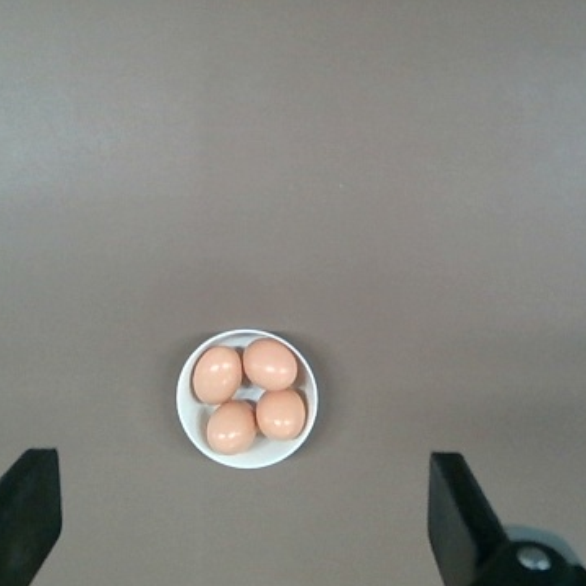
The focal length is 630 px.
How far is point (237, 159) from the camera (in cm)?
56.4
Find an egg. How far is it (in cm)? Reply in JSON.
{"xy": [216, 372], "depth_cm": 52.4}
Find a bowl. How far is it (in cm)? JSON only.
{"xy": [266, 452], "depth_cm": 53.6}
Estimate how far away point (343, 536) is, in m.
0.578
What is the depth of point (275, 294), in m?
0.569
